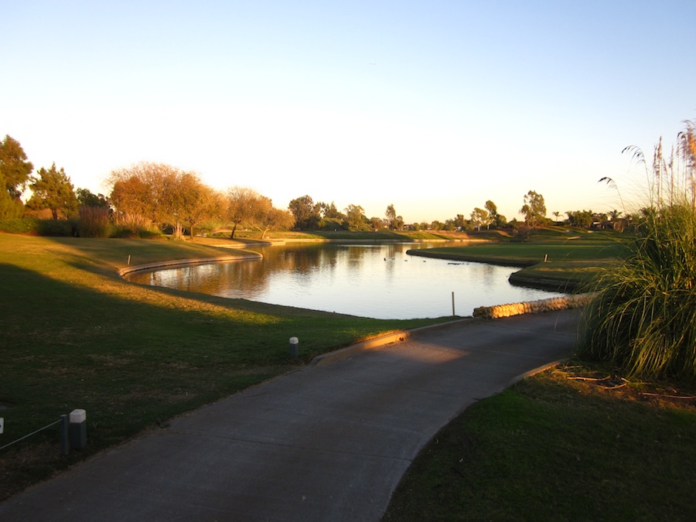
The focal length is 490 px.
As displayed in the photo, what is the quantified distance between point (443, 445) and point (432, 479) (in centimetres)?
79

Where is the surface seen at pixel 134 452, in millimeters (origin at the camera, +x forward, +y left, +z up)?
(5164, 2268, -2033)

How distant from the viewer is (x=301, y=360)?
29.2 ft

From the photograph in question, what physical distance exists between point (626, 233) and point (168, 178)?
66226 mm

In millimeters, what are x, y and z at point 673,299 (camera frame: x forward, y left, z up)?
(7648, -5139, -610)

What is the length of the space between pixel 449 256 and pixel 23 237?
45198 mm

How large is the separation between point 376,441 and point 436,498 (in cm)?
126

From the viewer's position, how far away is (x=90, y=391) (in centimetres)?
704

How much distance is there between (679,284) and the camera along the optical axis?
25.4 ft

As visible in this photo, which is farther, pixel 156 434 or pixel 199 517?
pixel 156 434

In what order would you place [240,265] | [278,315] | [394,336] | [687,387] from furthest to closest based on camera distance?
1. [240,265]
2. [278,315]
3. [394,336]
4. [687,387]

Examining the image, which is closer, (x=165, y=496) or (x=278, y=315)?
(x=165, y=496)

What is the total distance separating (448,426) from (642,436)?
223cm

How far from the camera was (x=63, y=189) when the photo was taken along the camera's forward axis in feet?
254

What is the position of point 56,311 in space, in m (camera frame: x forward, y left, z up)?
(13.27, 7.97, -1.38)

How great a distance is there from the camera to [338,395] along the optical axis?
7.13 meters

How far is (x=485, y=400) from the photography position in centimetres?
689

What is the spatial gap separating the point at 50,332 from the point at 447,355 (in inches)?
344

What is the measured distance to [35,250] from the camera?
30906 millimetres

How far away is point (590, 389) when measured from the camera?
24.2ft

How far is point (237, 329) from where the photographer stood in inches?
504

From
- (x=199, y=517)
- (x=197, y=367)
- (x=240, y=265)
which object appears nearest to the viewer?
(x=199, y=517)

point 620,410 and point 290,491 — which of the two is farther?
point 620,410
